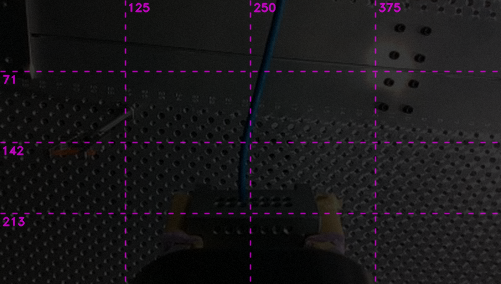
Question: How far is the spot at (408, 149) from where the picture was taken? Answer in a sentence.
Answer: Along the camera's viewing axis, the spot at (408, 149) is 0.470 meters out.

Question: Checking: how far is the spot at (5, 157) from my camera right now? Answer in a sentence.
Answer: The spot at (5, 157) appears at a camera distance of 0.467 meters.

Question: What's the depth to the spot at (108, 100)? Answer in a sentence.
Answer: The picture puts the spot at (108, 100) at a depth of 0.448 meters.

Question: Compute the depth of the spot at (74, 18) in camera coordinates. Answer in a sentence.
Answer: From the look of it, the spot at (74, 18) is 0.423 meters from the camera.

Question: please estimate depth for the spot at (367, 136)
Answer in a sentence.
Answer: Along the camera's viewing axis, the spot at (367, 136) is 0.465 meters out.

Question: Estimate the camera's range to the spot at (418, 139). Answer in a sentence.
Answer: From where the picture was taken, the spot at (418, 139) is about 0.470 meters away.

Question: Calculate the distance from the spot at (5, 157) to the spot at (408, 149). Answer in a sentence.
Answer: The 3D distance between the spot at (5, 157) and the spot at (408, 149) comes to 0.504 meters.

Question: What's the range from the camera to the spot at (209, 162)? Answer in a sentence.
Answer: The distance from the camera to the spot at (209, 162) is 0.472 meters.

